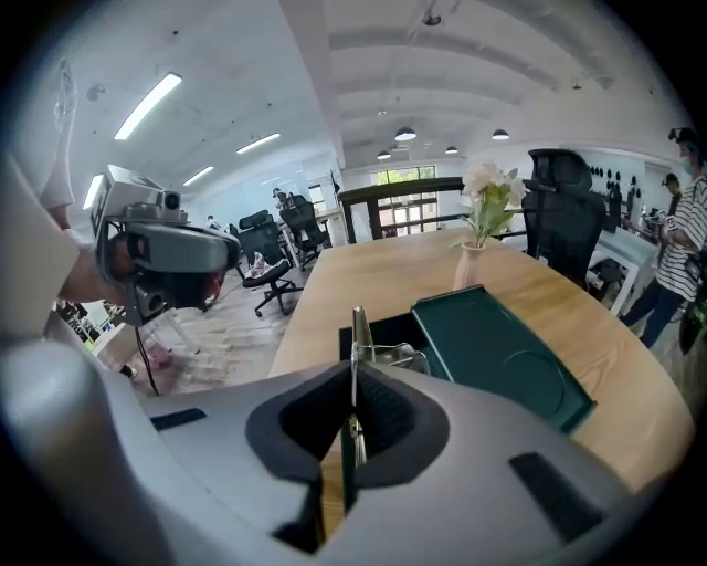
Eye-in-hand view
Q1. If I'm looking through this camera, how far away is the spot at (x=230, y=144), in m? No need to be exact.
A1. 3.20 meters

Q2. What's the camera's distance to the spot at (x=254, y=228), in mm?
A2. 1854 millimeters

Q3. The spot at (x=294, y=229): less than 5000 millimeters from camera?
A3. yes

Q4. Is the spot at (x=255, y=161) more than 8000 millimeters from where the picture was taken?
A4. no

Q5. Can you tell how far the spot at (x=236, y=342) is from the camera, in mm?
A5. 1463 millimeters

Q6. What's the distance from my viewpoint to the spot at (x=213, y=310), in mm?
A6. 2146 millimeters

